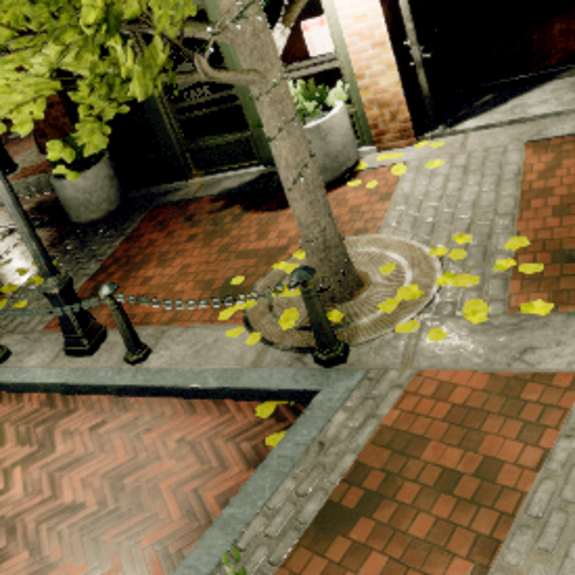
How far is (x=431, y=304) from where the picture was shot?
5934 mm

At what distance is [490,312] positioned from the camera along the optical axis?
5.63 metres

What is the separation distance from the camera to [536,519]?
4070 mm

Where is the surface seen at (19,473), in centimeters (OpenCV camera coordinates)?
(-241, 166, 576)

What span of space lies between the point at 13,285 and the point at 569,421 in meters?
7.16

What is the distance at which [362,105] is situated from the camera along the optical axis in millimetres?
8692

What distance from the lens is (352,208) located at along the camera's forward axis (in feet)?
25.9

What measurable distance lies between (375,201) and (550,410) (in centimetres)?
367

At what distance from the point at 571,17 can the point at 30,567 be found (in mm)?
10517

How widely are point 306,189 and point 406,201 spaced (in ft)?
7.05

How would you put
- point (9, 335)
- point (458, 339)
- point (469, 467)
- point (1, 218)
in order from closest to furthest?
point (469, 467) < point (458, 339) < point (9, 335) < point (1, 218)

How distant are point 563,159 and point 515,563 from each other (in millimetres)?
4708

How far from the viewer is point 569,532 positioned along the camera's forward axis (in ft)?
13.0

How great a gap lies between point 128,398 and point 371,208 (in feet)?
11.3

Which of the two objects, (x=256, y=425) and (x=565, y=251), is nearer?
(x=256, y=425)

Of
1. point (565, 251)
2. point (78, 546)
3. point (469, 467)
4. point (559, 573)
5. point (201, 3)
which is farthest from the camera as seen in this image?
point (201, 3)

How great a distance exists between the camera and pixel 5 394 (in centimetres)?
694

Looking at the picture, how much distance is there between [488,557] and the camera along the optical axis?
13.1 feet

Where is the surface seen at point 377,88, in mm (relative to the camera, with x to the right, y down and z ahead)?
(1032, -2469, 8449)

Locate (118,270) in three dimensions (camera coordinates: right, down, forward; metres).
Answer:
(-2.23, -0.23, 8.42)

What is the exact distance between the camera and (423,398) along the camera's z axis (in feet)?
16.7

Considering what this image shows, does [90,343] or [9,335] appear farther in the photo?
[9,335]
